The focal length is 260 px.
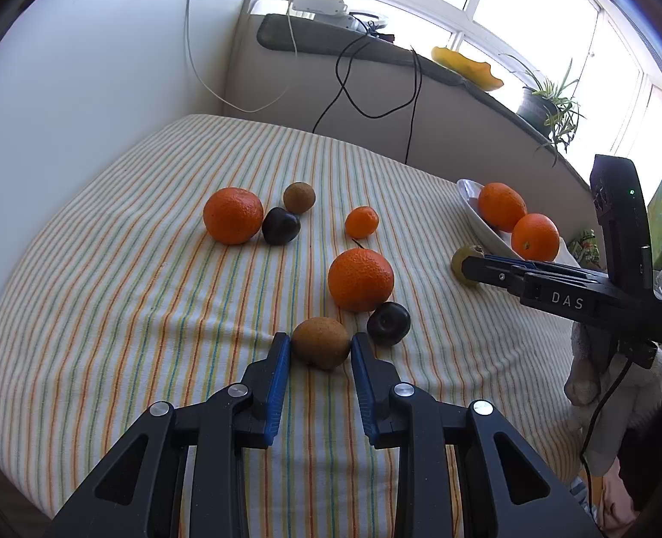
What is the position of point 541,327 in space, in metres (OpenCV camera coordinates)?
(0.215, 0.058, 0.201)

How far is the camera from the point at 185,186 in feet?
0.620

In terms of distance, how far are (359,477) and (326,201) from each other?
208 millimetres

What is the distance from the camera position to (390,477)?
0.090m

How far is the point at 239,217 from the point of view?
0.147 m

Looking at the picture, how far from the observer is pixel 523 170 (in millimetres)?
525

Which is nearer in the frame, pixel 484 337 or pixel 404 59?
pixel 484 337

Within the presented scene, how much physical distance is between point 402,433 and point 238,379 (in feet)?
0.242

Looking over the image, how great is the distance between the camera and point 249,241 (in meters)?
0.167

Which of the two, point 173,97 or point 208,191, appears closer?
point 208,191

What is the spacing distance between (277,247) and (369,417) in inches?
4.96

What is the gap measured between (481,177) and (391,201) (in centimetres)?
45.8

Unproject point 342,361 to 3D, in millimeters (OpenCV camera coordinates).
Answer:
(6, 43, 118)

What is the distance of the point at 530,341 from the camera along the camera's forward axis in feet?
0.598

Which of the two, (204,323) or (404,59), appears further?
(404,59)

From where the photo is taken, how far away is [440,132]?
48.9cm

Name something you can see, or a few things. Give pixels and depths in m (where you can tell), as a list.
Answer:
- striped cloth (154, 287): 0.120 m
- potted plant (548, 99)

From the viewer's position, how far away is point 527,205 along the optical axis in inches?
23.55
